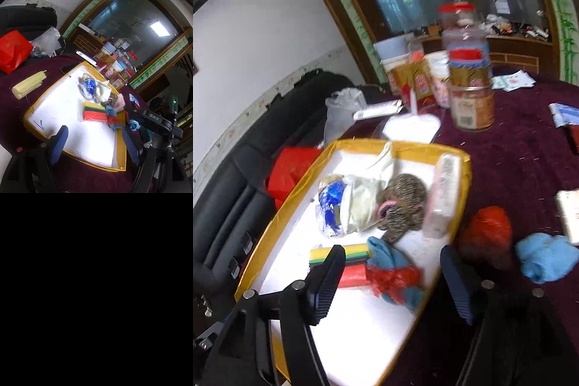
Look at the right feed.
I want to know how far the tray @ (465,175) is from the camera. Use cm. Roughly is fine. 18 centimeters
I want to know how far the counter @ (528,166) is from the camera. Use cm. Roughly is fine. 20 centimeters
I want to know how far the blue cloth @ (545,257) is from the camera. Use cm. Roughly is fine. 10 centimeters
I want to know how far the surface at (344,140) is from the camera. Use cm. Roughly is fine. 29 centimeters
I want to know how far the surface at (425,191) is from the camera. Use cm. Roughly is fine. 19 centimeters
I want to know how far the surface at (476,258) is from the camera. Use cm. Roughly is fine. 14 centimeters
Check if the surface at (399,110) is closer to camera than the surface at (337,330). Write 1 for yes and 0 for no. 0
